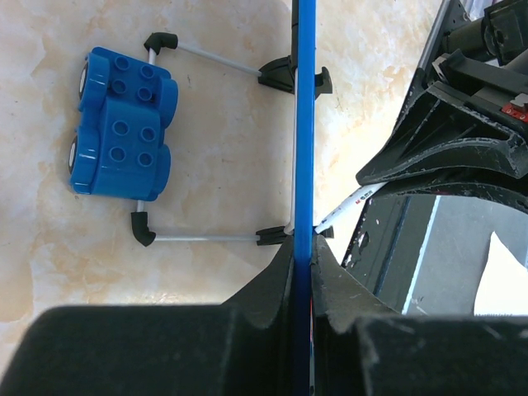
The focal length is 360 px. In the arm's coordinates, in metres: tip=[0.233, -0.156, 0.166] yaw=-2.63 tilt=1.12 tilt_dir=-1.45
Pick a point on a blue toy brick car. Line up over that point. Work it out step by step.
Blue toy brick car: pixel (120, 161)
Where the gripper would land: (180, 241)
Error right in the image ≈ -0.052 m
Error up in the image ≈ 0.049 m
Image right, in the arm's axes = (cos(yaw), sin(yaw)) = (cos(-2.63), sin(-2.63)) = (-0.872, -0.490)
Image up, in the arm's axes = (-sin(yaw), cos(yaw)) = (0.490, -0.872)
Move = error right × image right + error up × image up = -0.052 × (-0.872, -0.490) + 0.049 × (0.490, -0.872) = (0.069, -0.017) m
Goal = tip + move = (0.233, -0.156) + (0.069, -0.017) = (0.302, -0.173) m
Distance to move = √(0.069² + (-0.017)²) = 0.071 m
Lined up already (within 0.02 m)? 0.071 ≥ 0.02, so no
